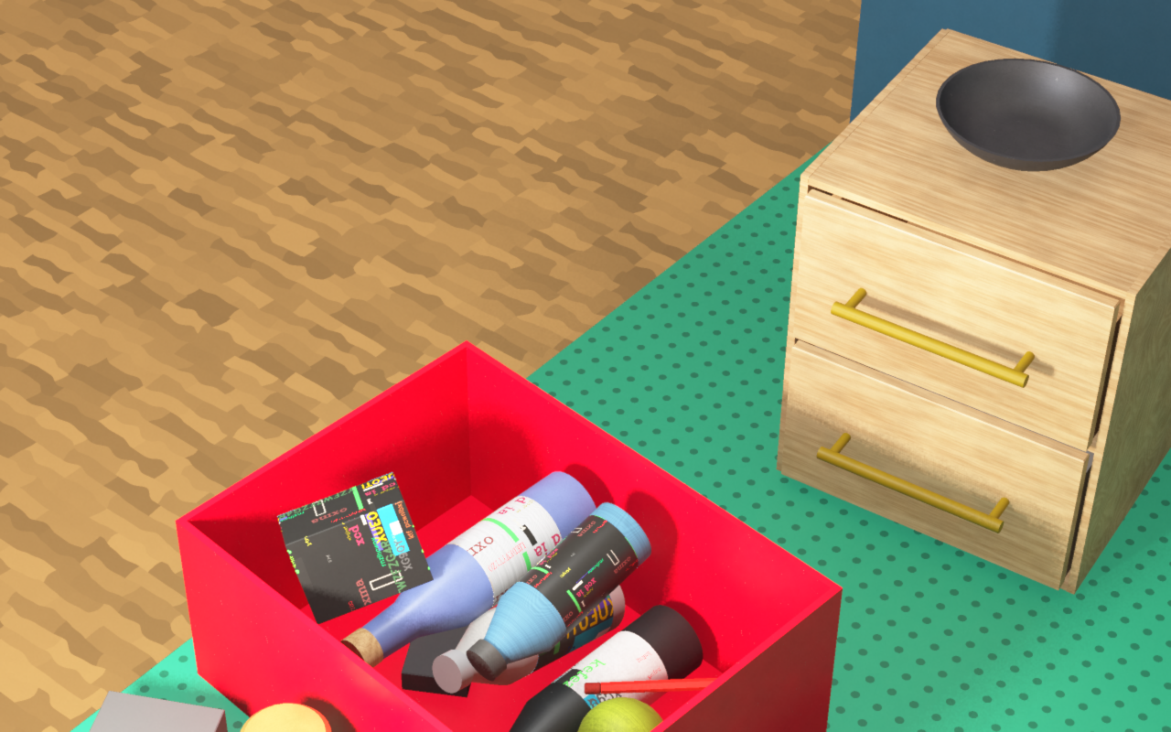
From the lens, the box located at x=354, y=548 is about 1.7 m away.
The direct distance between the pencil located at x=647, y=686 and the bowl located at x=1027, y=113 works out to 0.6 m.
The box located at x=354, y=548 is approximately 0.1 m in width.
